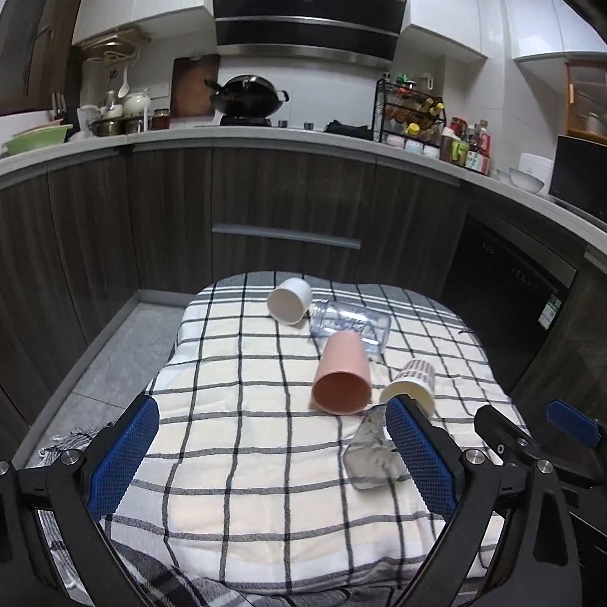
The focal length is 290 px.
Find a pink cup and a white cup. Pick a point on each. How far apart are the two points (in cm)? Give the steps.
Pink cup: at (341, 386), depth ≈ 35.0 cm
White cup: at (289, 300), depth ≈ 48.4 cm
Difference in the image plane ≈ 13.0 cm
Depth difference = 48.4 − 35.0 = 13.4 cm
Straight-line distance = √(difference in the image plane² + depth difference²) = √(13.0² + 13.4²) = 18.7 cm
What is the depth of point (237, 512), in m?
0.236
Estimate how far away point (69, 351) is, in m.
0.832
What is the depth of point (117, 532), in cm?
18.7
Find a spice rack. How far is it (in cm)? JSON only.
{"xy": [401, 104], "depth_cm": 100.9}
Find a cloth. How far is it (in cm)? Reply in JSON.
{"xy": [240, 496], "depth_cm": 25.2}
